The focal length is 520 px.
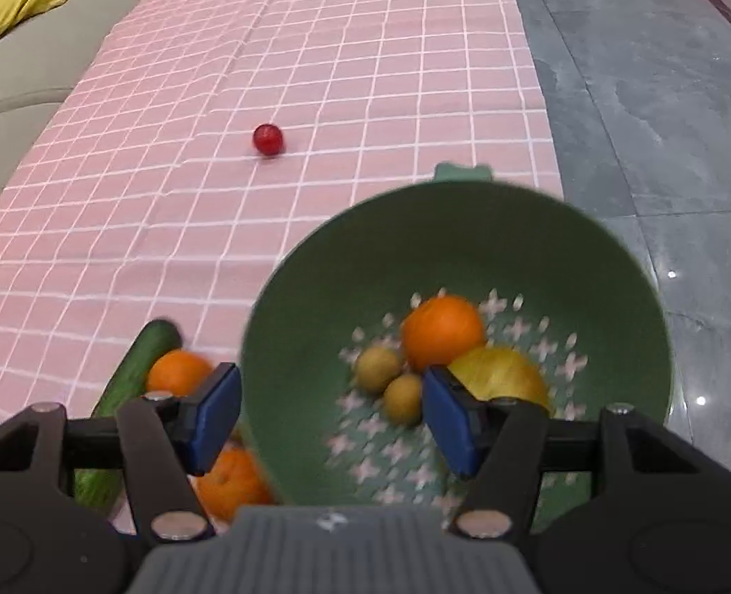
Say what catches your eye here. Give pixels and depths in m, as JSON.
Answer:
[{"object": "small red fruit", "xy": [268, 139], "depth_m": 0.433}, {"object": "yellow-green apple", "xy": [500, 372], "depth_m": 0.225}]

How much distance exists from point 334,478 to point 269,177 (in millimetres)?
266

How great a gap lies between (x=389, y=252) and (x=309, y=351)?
7.2 cm

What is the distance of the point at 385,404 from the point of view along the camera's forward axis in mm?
282

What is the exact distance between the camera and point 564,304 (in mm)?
285

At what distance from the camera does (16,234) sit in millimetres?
469

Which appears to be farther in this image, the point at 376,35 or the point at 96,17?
the point at 96,17

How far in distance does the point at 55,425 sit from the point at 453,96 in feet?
1.46

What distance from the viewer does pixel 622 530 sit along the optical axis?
0.05 metres

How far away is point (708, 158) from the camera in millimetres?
864

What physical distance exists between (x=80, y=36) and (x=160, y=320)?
0.80 m

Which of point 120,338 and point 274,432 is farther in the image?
point 120,338

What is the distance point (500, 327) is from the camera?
12.18 inches

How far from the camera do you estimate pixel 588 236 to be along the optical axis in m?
0.25

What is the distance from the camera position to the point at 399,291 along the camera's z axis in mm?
317

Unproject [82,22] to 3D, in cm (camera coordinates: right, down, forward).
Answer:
(-56.8, -54.6, 82.9)

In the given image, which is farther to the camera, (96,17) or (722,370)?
(96,17)

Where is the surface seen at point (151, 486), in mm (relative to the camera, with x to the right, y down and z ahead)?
(-29, 27, 66)
